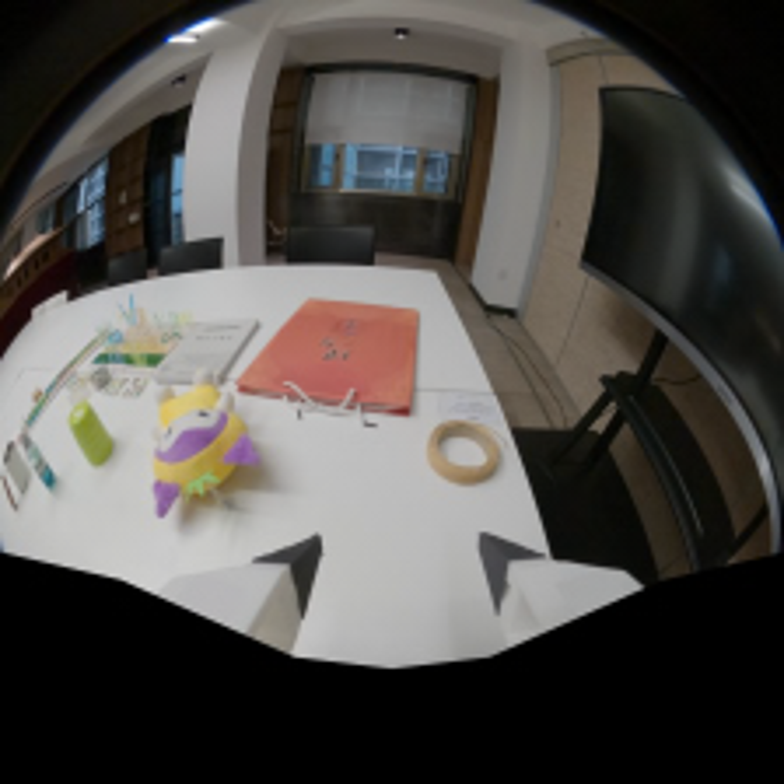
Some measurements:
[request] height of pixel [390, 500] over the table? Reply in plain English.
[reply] It's 0.000 metres up.
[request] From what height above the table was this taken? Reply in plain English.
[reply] The camera is at 0.323 metres.
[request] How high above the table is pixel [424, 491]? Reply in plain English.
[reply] Its height is 0.000 metres.
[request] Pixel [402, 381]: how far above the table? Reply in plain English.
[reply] Its height is 0.018 metres.
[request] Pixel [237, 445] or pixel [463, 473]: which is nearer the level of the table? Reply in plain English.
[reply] Pixel [463, 473] is lower.
